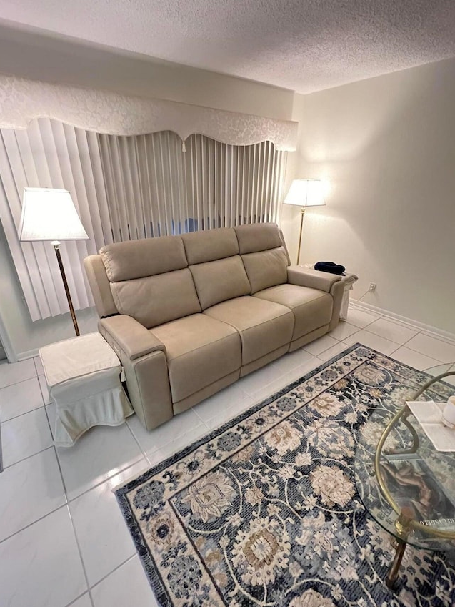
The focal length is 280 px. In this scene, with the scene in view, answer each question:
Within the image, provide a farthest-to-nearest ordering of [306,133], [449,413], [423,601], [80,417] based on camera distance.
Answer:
[306,133]
[80,417]
[449,413]
[423,601]

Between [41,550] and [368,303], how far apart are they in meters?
3.38

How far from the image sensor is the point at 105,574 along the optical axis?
3.67 feet

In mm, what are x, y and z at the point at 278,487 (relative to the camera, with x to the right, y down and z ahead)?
(258, 923, 1433)

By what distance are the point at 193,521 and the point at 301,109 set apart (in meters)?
4.07

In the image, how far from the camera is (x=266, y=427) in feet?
5.81

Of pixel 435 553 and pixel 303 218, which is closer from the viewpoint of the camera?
pixel 435 553

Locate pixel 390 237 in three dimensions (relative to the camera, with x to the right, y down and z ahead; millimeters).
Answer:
(1687, -681, 2954)

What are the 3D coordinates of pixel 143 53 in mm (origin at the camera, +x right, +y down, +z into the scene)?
(-652, -1945, 2222)

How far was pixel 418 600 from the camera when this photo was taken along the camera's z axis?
1.05 metres

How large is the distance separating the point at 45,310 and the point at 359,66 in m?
3.38

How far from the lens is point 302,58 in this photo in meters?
2.28

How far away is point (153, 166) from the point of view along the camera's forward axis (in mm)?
2520

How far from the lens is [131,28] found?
1841mm

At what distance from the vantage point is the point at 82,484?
1.45 m

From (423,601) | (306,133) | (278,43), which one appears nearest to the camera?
(423,601)

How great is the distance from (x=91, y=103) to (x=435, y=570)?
3.18 meters

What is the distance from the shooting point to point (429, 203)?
8.60 feet

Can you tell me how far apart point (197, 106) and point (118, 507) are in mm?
2942

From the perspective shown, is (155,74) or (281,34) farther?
(155,74)

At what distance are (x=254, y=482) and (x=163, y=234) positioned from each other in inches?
85.3

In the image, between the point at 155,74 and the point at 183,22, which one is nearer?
the point at 183,22

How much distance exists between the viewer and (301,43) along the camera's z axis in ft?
6.60
